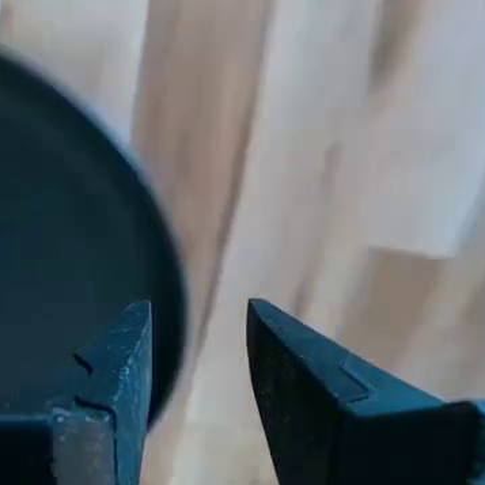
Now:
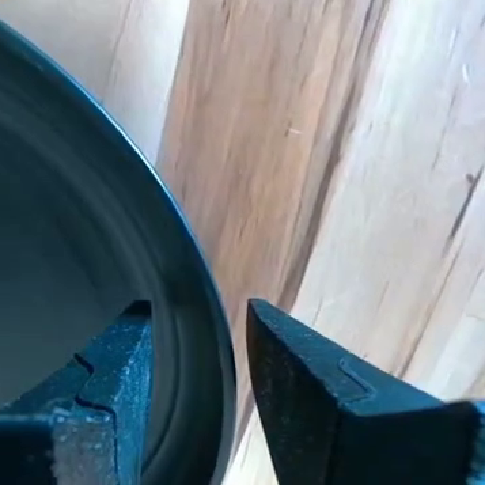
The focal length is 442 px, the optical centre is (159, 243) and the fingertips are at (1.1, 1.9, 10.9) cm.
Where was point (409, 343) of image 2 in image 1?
[303, 282]
